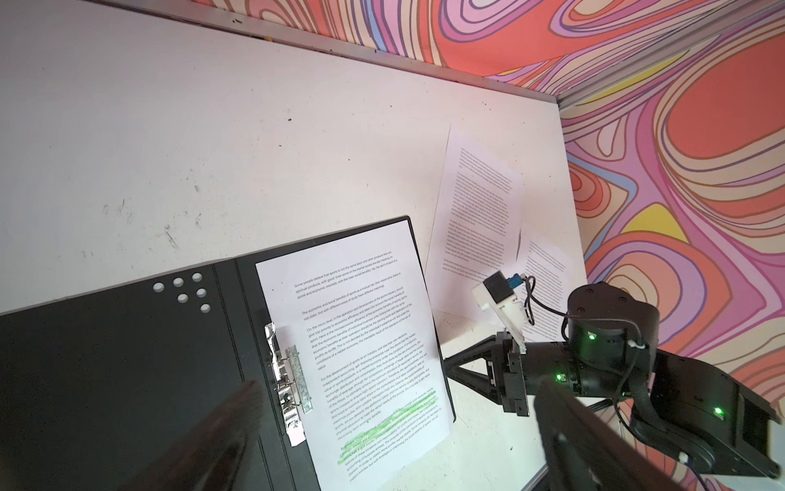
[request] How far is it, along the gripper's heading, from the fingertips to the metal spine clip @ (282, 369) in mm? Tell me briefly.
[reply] About 151 millimeters.
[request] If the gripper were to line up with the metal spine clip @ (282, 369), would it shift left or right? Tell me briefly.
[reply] Left for the metal spine clip @ (282, 369).
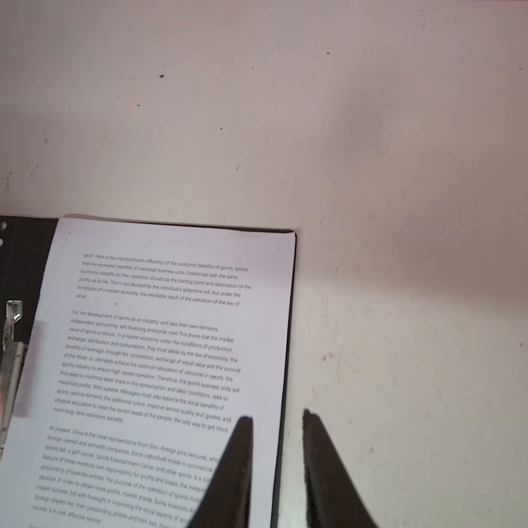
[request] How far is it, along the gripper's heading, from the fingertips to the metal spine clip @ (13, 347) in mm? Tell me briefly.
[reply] About 122 millimeters.
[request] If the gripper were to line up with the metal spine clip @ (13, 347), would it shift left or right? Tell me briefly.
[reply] Left for the metal spine clip @ (13, 347).
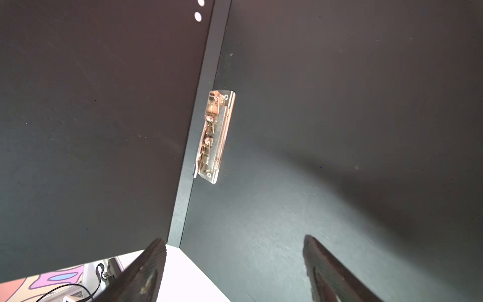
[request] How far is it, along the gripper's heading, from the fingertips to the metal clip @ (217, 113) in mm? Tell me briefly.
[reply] About 126 millimeters.
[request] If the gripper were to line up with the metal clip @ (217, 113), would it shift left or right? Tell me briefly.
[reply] Left for the metal clip @ (217, 113).
